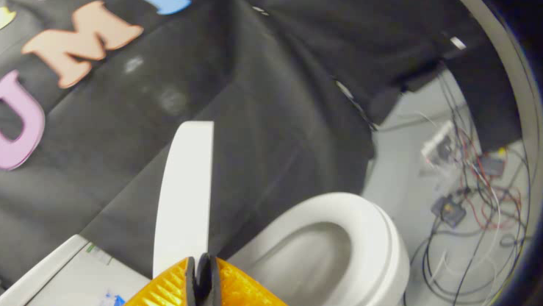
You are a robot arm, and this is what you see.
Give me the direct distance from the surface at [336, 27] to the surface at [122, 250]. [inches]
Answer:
Around 46.0 in, point to point.
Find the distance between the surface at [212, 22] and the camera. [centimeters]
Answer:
Its depth is about 73.6 cm.
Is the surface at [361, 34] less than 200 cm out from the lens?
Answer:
Yes.
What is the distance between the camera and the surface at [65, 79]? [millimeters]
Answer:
Looks like 470 mm.
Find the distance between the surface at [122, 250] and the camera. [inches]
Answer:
Close to 19.9 in.
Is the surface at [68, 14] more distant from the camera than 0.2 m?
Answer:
Yes.
